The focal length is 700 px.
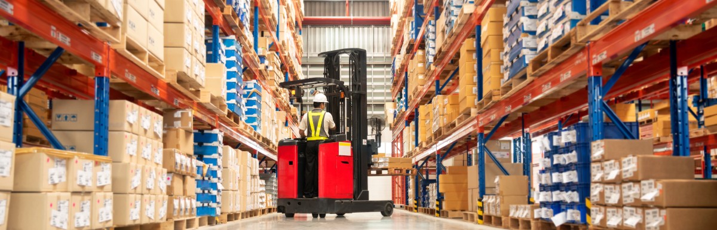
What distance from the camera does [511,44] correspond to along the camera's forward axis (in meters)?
7.17

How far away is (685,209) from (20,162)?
404 centimetres

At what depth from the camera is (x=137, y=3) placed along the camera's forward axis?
222 inches

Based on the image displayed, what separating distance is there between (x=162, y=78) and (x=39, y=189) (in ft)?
7.49

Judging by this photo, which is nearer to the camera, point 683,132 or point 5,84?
point 683,132

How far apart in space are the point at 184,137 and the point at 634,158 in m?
4.42

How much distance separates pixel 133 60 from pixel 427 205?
945cm

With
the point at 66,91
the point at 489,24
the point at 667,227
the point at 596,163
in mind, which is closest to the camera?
the point at 667,227

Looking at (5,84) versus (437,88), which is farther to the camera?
(437,88)

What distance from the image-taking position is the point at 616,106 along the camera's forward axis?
8148 millimetres

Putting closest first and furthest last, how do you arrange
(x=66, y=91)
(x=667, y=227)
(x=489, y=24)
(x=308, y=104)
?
(x=667, y=227) < (x=66, y=91) < (x=489, y=24) < (x=308, y=104)

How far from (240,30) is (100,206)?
17.0 feet

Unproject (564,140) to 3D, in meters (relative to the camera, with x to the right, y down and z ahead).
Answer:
(1.70, 0.21, 5.82)

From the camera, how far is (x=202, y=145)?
8.51 m

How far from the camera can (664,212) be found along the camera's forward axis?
434 cm

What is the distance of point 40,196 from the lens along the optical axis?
13.5ft

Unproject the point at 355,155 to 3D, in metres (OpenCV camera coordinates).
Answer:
(-0.05, 0.62, 10.76)

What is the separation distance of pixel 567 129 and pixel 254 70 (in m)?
6.91

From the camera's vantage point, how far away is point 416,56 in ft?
46.0

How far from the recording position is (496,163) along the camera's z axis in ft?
29.0

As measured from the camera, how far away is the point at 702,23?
5086 millimetres

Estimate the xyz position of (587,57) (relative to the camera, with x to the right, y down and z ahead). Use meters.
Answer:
(1.72, -0.43, 5.27)

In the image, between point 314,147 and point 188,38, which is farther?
point 314,147
